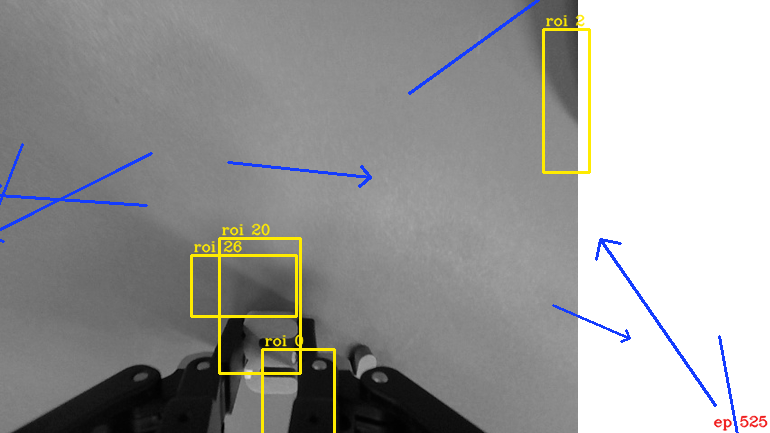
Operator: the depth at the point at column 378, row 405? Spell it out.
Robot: Four inches
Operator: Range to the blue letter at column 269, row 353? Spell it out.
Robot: Six inches
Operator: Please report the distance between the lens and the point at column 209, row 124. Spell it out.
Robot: Six inches
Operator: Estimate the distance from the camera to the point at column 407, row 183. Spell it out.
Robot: Six inches
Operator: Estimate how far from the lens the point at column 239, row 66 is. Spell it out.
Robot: Five inches
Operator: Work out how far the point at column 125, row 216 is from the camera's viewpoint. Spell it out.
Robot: Six inches
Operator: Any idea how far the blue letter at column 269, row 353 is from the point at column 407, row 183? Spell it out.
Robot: Four inches
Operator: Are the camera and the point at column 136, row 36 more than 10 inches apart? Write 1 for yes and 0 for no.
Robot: 0
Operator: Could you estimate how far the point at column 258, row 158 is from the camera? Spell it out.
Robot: Six inches
